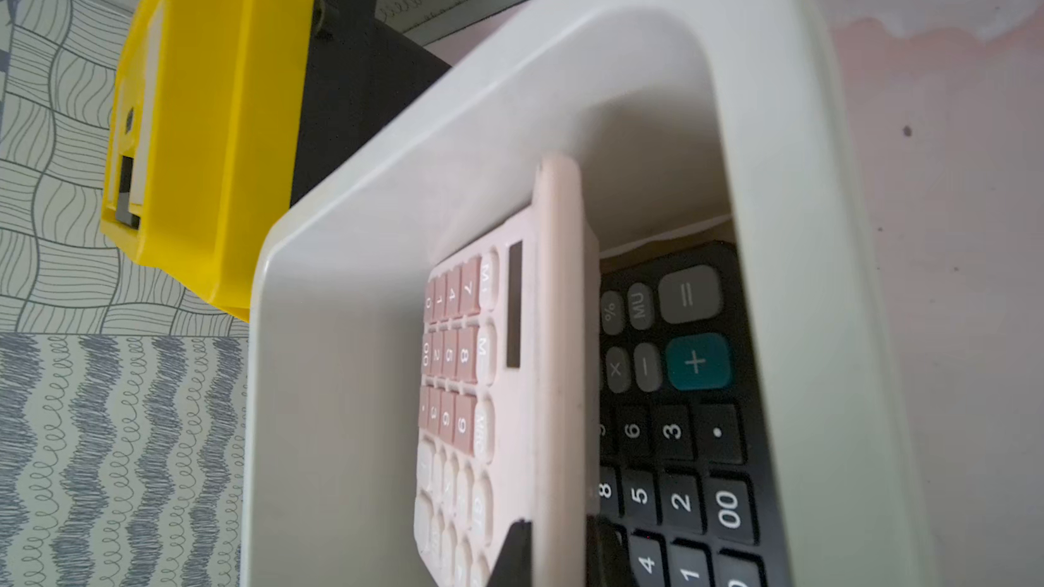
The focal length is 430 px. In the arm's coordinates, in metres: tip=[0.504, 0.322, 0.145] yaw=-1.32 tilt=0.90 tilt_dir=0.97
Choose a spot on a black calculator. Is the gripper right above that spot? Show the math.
Black calculator: at (677, 454)
Going straight down, the gripper lands at: (685, 484)
Offset right in the image: about -0.002 m
Offset up in the image: about 0.009 m
Image right, in the arm's axes = (cos(yaw), sin(yaw)) = (cos(-1.32), sin(-1.32)) = (0.248, -0.969)
Image up, in the arm's axes = (-sin(yaw), cos(yaw)) = (0.969, 0.248)
Move = offset right * image right + offset up * image up = -0.002 * (0.248, -0.969) + 0.009 * (0.969, 0.248) = (0.008, 0.004) m
Target = tip + move = (0.504, 0.322) + (0.008, 0.004) = (0.512, 0.326) m
Distance to move = sqrt(0.008^2 + 0.004^2) = 0.009 m
Lined up (within 0.02 m)? 0.009 < 0.02, so yes
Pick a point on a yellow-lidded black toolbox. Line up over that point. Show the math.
Yellow-lidded black toolbox: at (217, 126)
Going straight down, the gripper lands at: (685, 484)
Offset right in the image: about -0.163 m
Offset up in the image: about 0.136 m
Image right, in the arm's axes = (cos(yaw), sin(yaw)) = (cos(-1.32), sin(-1.32)) = (0.248, -0.969)
Image up, in the arm's axes = (-sin(yaw), cos(yaw)) = (0.969, 0.248)
Move = offset right * image right + offset up * image up = -0.163 * (0.248, -0.969) + 0.136 * (0.969, 0.248) = (0.091, 0.192) m
Target = tip + move = (0.504, 0.322) + (0.091, 0.192) = (0.595, 0.514) m
Distance to move = sqrt(0.091^2 + 0.192^2) = 0.212 m
Already lined up (within 0.02 m)? 0.212 >= 0.02, so no
